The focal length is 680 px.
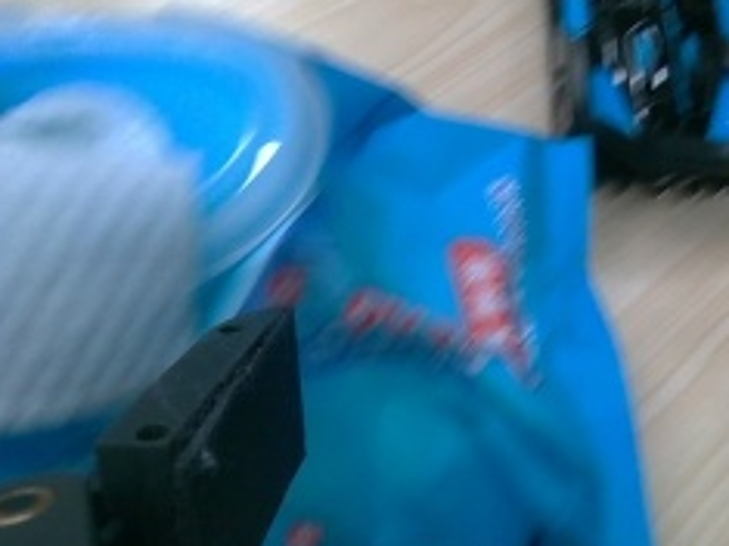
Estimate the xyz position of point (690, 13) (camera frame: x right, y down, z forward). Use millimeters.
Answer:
(105, -84, 206)

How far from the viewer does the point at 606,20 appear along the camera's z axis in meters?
0.21

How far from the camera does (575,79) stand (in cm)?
20.1

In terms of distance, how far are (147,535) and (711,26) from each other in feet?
0.72

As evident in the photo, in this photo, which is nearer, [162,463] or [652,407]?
[162,463]

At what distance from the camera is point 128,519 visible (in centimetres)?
6.4

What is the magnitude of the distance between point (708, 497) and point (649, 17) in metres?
0.15

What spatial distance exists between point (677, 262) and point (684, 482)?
0.07 m

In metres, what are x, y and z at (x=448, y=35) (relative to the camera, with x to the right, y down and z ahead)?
(0.032, -0.089, 0.254)

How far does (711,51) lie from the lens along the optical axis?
0.20 m

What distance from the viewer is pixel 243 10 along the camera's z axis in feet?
0.88

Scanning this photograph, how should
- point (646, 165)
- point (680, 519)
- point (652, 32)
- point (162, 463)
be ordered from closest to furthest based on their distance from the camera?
point (162, 463)
point (680, 519)
point (646, 165)
point (652, 32)

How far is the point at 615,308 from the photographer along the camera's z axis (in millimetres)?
191

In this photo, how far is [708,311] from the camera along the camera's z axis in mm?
188

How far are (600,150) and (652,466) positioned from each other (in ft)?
0.30

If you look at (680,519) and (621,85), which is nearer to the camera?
(680,519)

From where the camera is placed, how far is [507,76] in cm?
24.1
